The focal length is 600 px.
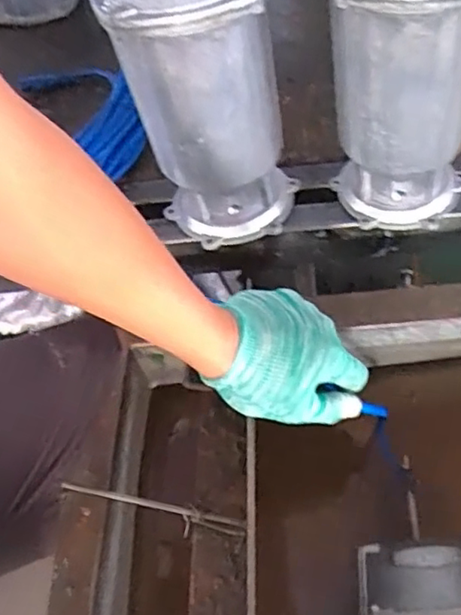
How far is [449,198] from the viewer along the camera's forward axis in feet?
1.97

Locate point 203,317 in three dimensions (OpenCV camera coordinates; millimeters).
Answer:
(-16, 7, 414)

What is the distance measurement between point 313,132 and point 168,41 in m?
0.29

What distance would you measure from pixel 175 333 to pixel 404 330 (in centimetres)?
24.3

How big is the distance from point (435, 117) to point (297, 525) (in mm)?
421

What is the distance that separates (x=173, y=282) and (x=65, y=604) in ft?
0.82

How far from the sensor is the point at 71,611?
1.459ft

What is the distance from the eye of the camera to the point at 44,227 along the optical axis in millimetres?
323

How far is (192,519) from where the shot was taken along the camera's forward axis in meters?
0.46

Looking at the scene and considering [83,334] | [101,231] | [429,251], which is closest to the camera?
[101,231]

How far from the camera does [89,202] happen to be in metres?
0.34

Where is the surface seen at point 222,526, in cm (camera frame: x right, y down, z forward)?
(-0.4, 16.5, 45.4)

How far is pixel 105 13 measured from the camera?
46.8cm

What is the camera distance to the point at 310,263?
0.65 m

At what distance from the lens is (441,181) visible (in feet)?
1.98

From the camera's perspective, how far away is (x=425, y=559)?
493 millimetres

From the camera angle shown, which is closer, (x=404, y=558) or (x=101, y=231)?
(x=101, y=231)

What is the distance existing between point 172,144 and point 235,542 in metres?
0.34

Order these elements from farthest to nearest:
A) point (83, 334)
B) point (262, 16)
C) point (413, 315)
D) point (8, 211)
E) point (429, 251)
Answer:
point (83, 334) > point (429, 251) > point (413, 315) > point (262, 16) > point (8, 211)

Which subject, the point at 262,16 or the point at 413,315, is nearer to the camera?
the point at 262,16

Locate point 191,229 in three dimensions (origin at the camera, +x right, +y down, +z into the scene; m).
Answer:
(-0.036, -0.080, 0.636)

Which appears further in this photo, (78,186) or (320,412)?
(320,412)

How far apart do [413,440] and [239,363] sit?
24.2 cm
